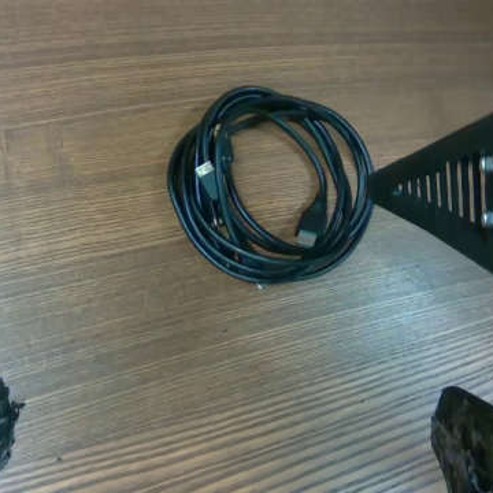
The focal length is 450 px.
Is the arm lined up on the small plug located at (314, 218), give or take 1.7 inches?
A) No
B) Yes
A)
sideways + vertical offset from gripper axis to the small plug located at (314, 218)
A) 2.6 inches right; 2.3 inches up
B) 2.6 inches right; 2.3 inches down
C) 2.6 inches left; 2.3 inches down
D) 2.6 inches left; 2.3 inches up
B)
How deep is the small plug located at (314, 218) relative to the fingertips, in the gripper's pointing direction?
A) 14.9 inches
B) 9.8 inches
B)
